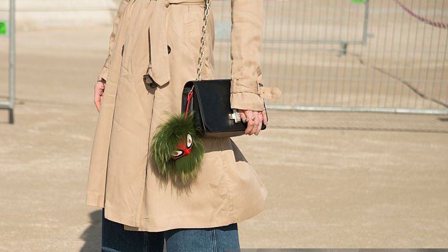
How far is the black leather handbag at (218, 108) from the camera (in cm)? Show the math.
Edge pixels: (181, 112), (238, 112)
Actual size ~ 21.4 cm
Size in the image = 238 - 181 = 57 px
Focal length ~ 730 px
Depth = focal length * actual size / size in the image = 730 * 21.4 / 57 = 274.1 cm
